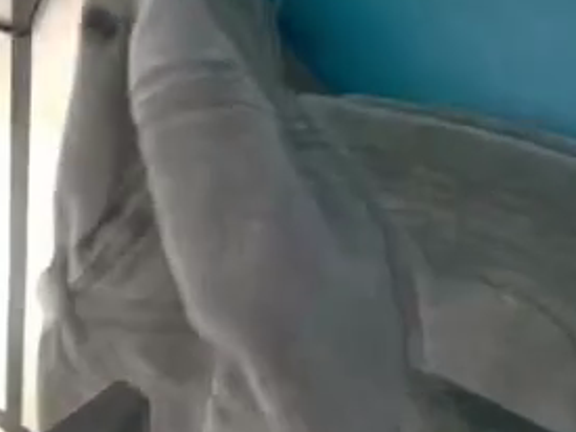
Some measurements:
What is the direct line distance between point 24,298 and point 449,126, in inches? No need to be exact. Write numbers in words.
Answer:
Sixty-seven inches.
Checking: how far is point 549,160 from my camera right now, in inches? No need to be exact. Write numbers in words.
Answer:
Seven inches.
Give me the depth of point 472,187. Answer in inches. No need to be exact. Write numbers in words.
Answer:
Eight inches.
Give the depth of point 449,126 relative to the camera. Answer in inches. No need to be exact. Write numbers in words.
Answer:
Eight inches.
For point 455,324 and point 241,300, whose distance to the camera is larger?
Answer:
Point 455,324.
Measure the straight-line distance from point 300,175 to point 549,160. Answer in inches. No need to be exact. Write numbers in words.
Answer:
Three inches.
